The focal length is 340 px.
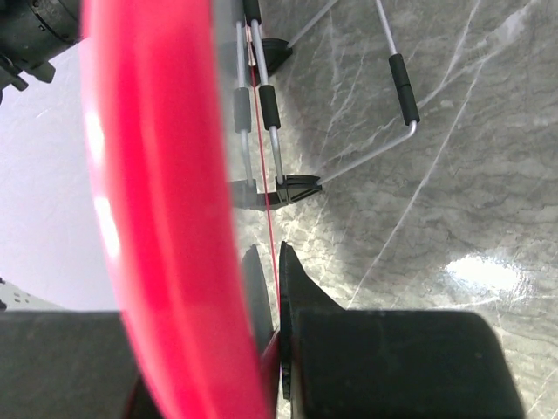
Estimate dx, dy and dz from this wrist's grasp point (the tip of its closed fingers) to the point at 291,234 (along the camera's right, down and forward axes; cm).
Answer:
(1.2, 1.1, 22.9)

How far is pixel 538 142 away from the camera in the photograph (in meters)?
0.198

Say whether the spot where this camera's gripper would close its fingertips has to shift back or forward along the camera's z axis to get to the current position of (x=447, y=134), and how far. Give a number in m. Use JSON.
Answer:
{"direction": "forward", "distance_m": 0.089}

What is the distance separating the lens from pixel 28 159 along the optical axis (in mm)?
690

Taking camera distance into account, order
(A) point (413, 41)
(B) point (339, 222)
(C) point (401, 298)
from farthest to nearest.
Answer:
(B) point (339, 222), (C) point (401, 298), (A) point (413, 41)

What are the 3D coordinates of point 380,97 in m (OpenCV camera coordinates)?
(0.077, -0.090, 0.277)

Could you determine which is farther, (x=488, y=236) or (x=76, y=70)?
(x=76, y=70)

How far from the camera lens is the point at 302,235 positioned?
1.196 ft

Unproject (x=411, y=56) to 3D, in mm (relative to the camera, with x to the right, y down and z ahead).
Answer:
(94, -113, 253)

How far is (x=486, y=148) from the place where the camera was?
22.0cm

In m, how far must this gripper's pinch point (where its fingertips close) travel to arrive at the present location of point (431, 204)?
0.154

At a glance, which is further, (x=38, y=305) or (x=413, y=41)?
(x=38, y=305)

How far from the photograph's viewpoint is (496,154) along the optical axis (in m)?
0.216

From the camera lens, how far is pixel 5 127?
657 mm

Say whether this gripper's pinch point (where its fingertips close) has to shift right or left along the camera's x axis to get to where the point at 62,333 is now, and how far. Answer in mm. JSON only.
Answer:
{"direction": "left", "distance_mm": 16}

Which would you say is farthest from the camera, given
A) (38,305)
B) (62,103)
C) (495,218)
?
(62,103)

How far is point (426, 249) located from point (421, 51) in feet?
0.478

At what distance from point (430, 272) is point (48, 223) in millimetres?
790

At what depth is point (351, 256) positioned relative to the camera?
31.5cm

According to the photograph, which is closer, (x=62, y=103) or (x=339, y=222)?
(x=339, y=222)

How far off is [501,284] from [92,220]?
82.2 centimetres

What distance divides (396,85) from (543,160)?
0.372 feet

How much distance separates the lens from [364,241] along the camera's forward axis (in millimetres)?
303

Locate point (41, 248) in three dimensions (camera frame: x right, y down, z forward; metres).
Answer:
(-0.536, 0.089, 0.743)

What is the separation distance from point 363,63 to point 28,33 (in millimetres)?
285

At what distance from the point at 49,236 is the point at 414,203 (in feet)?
2.589

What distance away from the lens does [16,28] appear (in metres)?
0.284
